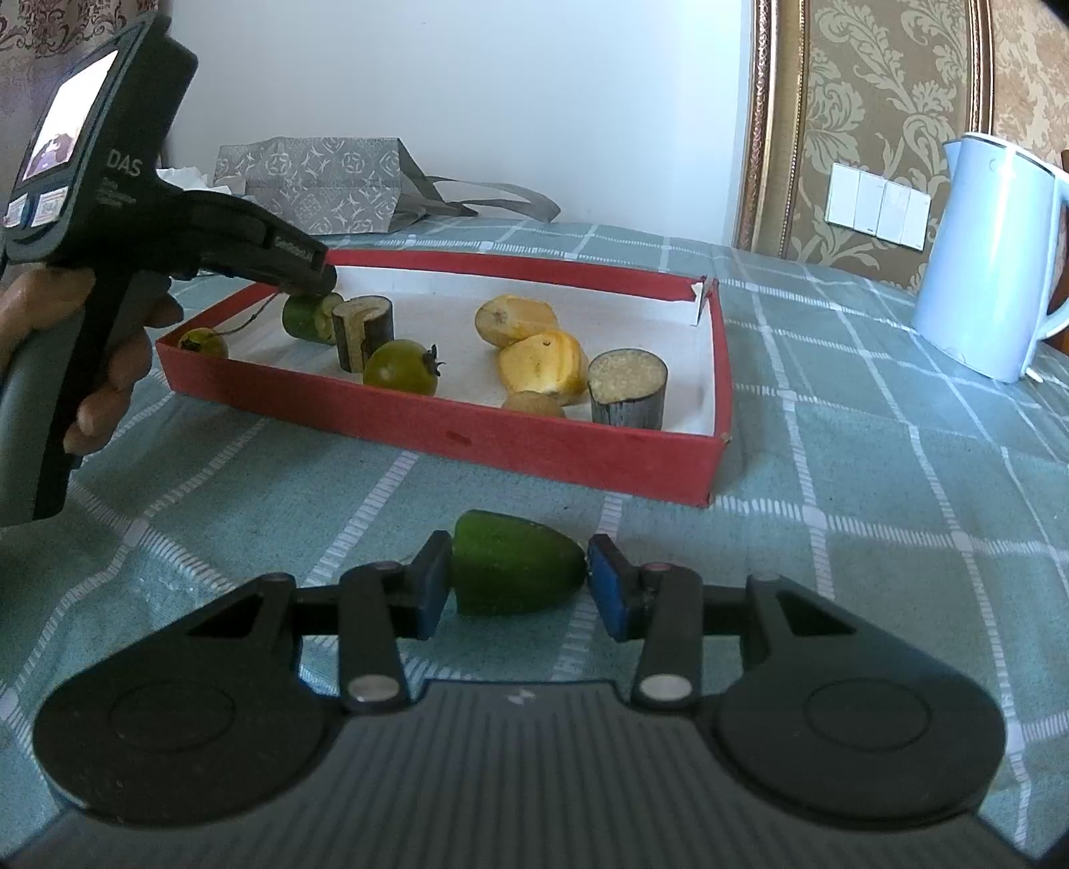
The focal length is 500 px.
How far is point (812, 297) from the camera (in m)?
0.436
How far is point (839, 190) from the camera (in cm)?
54.6
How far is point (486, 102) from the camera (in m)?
0.702
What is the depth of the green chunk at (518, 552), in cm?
14.1
